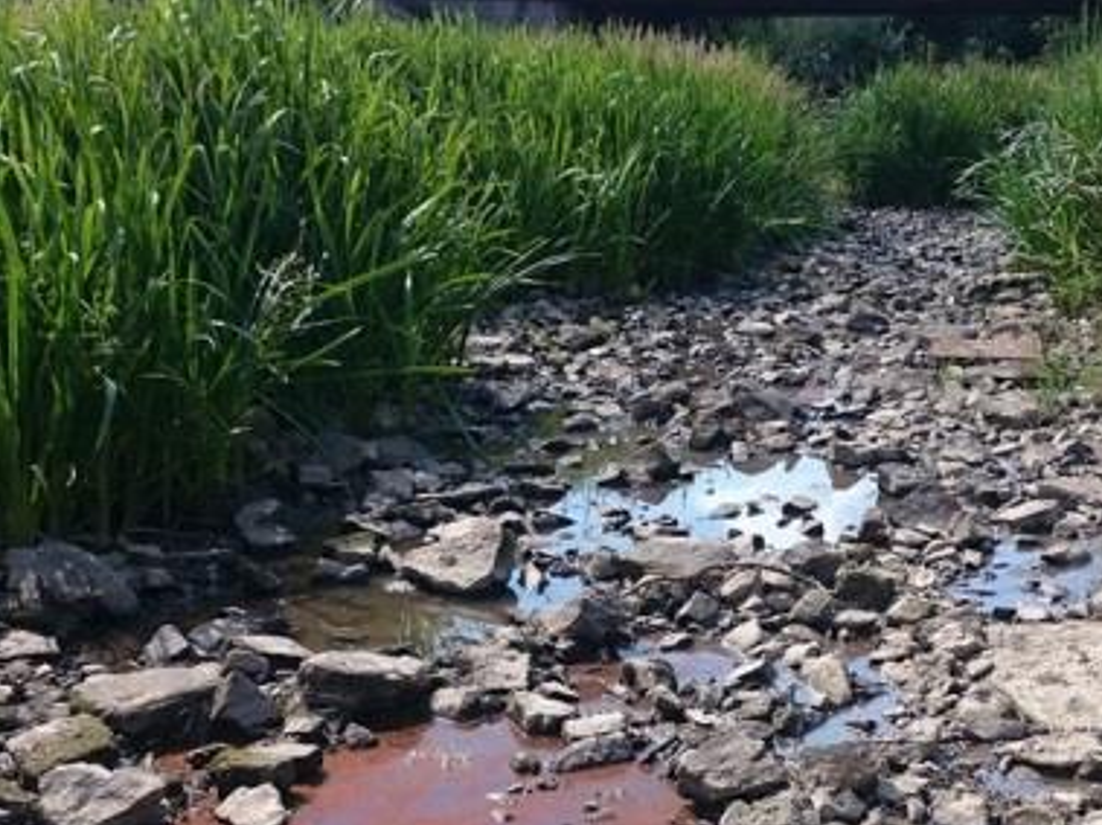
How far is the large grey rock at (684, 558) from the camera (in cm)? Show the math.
Edges: (619, 558), (736, 558)
Real size ≈ 34.0 cm
Size in the image = 736 - 619 = 117 px
Focal length ≈ 2000 px
Depth = focal length · real size / size in the image = 2000 · 34.0 / 117 = 581.2 cm
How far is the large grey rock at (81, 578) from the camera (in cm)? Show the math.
Edges: (5, 585), (134, 586)
Real size ≈ 32.8 cm
Size in the image = √((134 - 5)² + (586 - 585)²) = 129 px
Depth = focal length · real size / size in the image = 2000 · 32.8 / 129 = 508.5 cm
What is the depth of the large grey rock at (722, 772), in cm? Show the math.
Edges: (678, 794), (780, 756)
Real size ≈ 23.1 cm
Size in the image = √((780 - 678)² + (794 - 756)²) = 109 px
Depth = focal length · real size / size in the image = 2000 · 23.1 / 109 = 423.9 cm
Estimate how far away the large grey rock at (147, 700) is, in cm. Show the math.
Edges: (72, 695), (223, 684)
Real size ≈ 33.6 cm
Size in the image = √((223 - 72)² + (695 - 684)²) = 151 px
Depth = focal length · real size / size in the image = 2000 · 33.6 / 151 = 445.0 cm
